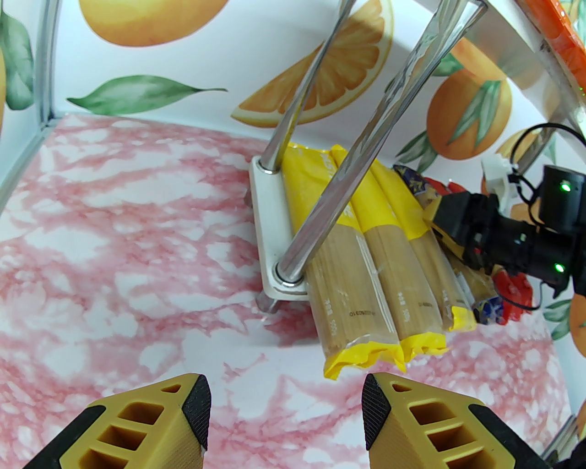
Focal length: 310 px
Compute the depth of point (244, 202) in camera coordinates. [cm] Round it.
43
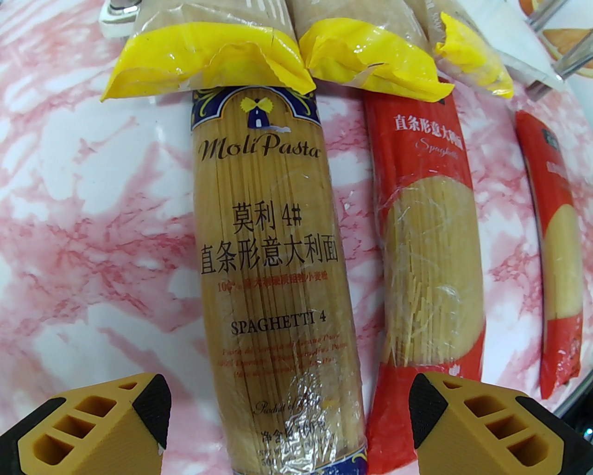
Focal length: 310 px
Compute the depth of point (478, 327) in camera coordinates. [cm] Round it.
16
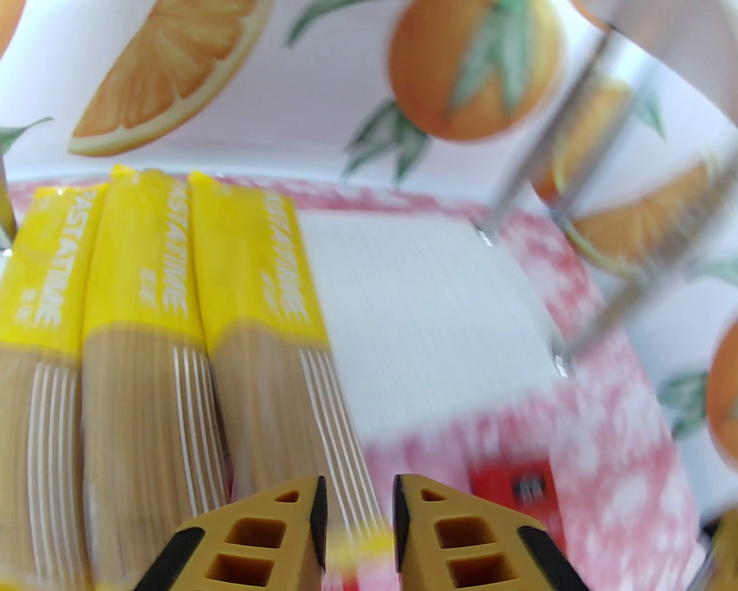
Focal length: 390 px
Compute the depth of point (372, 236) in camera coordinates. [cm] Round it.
33
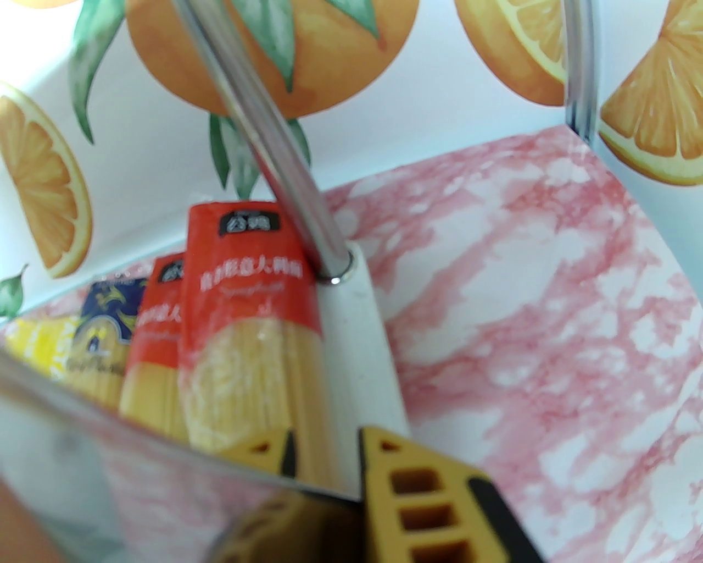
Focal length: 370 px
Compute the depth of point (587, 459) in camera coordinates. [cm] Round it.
16
